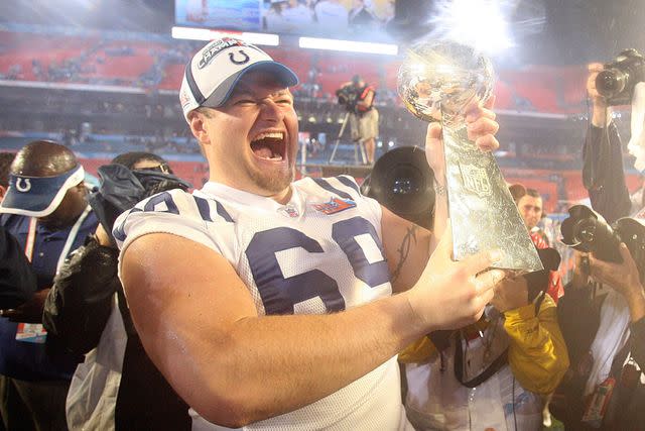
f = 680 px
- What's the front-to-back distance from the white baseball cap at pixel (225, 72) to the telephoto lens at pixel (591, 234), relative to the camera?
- 0.37 metres
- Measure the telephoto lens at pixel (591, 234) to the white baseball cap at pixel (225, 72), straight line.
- 1.17 metres
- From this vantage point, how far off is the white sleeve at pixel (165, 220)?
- 1.44 metres
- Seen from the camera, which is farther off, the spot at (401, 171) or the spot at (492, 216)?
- The spot at (401, 171)
